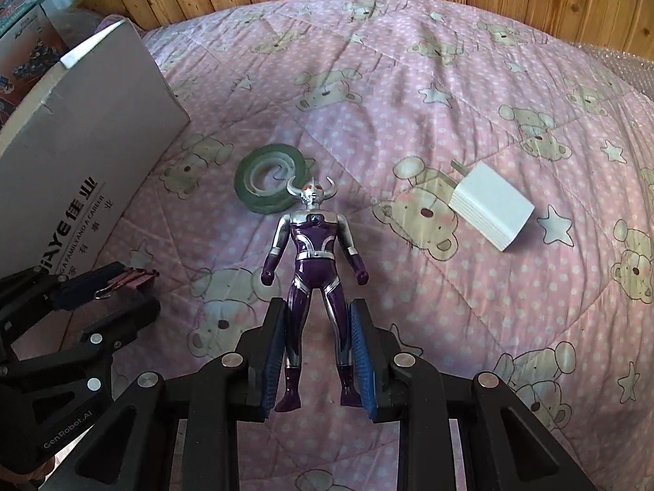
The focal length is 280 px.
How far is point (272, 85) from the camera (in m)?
0.23
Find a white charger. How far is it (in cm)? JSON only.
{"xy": [483, 198], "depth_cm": 12.8}
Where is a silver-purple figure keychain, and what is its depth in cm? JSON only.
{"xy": [313, 229], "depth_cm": 13.1}
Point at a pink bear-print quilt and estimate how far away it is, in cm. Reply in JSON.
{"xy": [384, 88], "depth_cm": 20.1}
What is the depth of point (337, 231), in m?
0.14
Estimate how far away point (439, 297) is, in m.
0.13
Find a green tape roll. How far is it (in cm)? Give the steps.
Position in the image: (270, 200)
Opposite edges: (237, 196), (305, 162)
Size in the image = √((305 − 237)² + (196 − 162)²) = 76 px
Real size ≈ 4.7 cm
Distance = focal length × real size ÷ size in the image = 280 × 4.7 ÷ 76 = 17.3 cm
